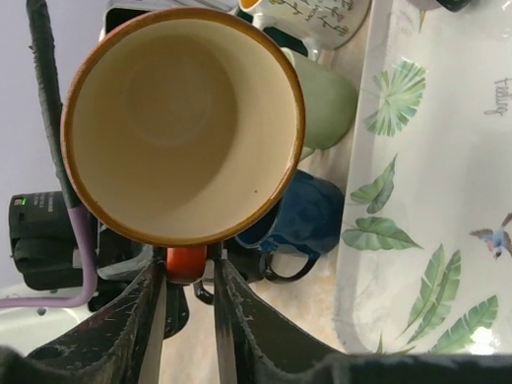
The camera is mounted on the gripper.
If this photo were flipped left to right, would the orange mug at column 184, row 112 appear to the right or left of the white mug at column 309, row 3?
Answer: Right
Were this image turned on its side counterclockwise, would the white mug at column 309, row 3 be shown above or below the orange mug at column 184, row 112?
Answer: Above
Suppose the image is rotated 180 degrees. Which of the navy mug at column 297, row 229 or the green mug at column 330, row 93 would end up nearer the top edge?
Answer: The navy mug
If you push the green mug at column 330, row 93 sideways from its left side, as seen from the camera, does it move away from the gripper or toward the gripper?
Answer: Away from the gripper
